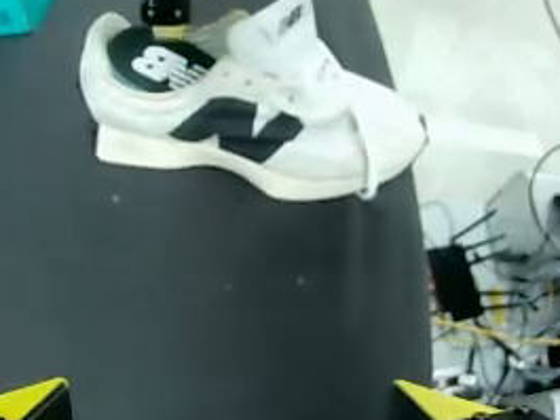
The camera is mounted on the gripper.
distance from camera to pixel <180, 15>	0.260 meters.
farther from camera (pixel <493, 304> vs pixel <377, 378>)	Pixel <493, 304>.
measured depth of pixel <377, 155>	0.352 meters.
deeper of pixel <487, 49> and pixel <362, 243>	Pixel <487, 49>.
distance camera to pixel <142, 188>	0.359 meters.
